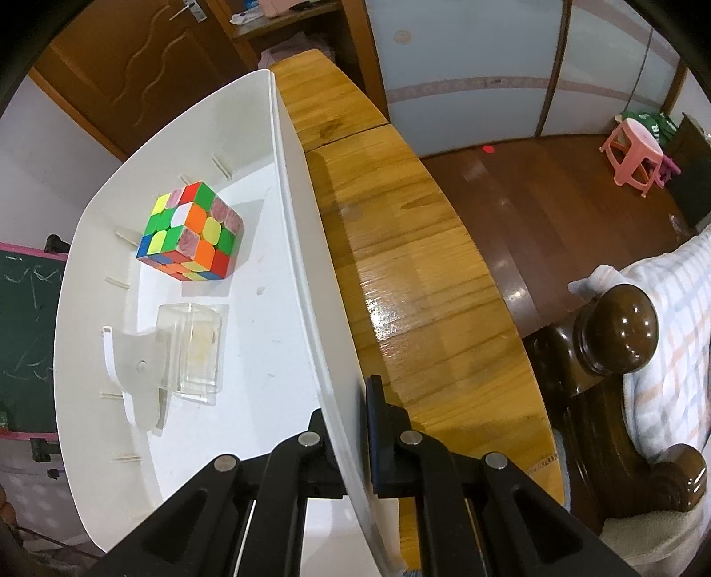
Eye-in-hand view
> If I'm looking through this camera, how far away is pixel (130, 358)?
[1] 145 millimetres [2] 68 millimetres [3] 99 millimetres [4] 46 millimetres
1
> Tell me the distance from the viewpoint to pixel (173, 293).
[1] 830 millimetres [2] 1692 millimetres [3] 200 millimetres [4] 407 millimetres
3
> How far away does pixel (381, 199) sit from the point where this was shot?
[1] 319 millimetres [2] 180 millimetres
2
